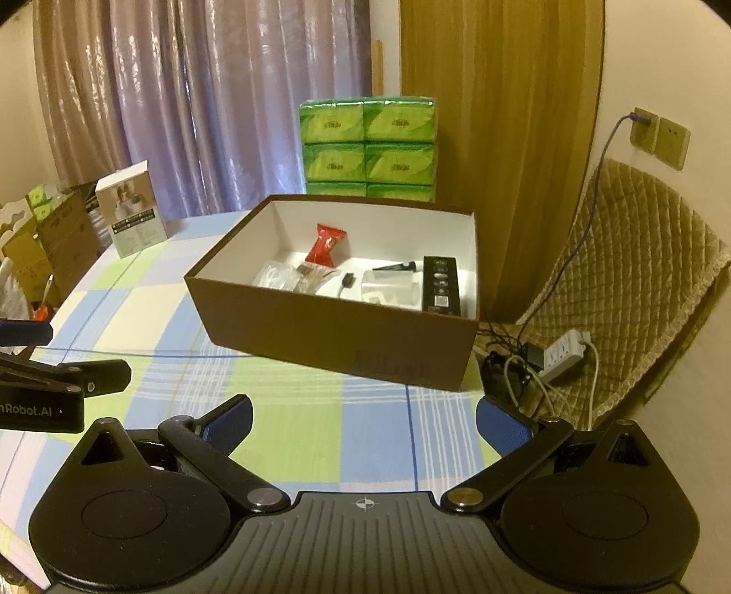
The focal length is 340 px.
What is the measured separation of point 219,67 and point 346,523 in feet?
5.53

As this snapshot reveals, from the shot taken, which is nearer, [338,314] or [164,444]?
[164,444]

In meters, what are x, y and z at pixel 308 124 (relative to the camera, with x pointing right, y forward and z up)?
(-0.109, 0.594, 0.379)

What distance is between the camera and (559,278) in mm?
796

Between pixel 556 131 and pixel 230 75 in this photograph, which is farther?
pixel 230 75

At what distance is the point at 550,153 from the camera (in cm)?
68.7

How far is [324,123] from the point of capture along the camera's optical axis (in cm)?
58.8

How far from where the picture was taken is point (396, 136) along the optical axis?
577mm

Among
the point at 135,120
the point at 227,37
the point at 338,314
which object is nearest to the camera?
the point at 338,314

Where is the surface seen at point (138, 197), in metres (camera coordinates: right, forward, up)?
(-0.499, 0.605, 0.265)

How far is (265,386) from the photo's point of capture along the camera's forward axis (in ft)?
1.33

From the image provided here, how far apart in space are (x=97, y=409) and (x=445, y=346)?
477 mm

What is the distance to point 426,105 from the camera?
528 millimetres

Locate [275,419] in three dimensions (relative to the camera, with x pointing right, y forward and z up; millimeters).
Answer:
(-101, 371, -117)

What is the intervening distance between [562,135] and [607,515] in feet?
2.94

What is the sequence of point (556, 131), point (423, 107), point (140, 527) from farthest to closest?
point (556, 131)
point (423, 107)
point (140, 527)

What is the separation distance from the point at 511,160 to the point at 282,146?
1115 millimetres

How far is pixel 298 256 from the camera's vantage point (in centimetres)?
61.1

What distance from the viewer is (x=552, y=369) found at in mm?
701

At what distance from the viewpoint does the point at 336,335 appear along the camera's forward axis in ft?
1.22

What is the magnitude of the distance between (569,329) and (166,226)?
1066 millimetres

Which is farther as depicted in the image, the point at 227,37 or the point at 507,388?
the point at 227,37

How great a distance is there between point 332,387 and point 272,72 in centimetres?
144.3
